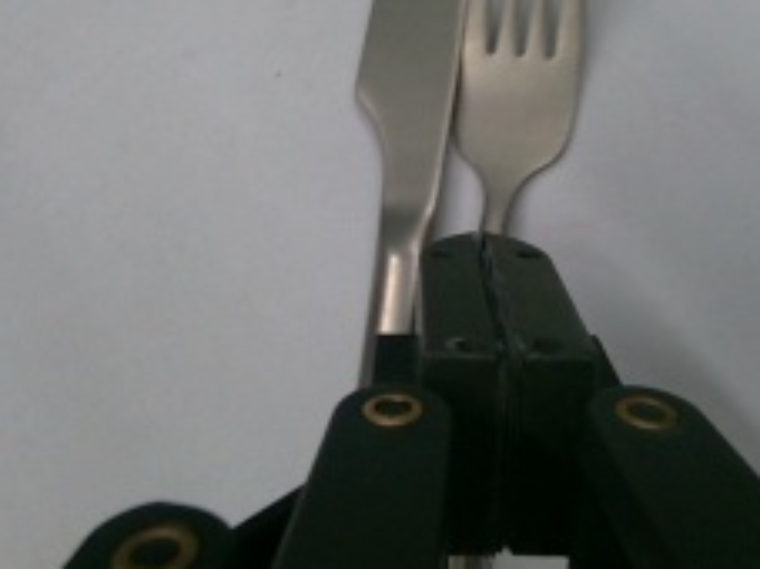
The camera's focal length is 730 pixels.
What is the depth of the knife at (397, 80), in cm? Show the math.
True size: about 1.9 cm
Edge pixels: (360, 76), (453, 88)
Size in pixels = sqrt((453 - 360)^2 + (88 - 76)^2) = 94 px
Depth = focal length * true size / size in pixels = 730 * 1.9 / 94 = 14.8 cm
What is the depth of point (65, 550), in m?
0.133
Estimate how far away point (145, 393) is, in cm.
13.9
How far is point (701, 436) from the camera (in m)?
0.066
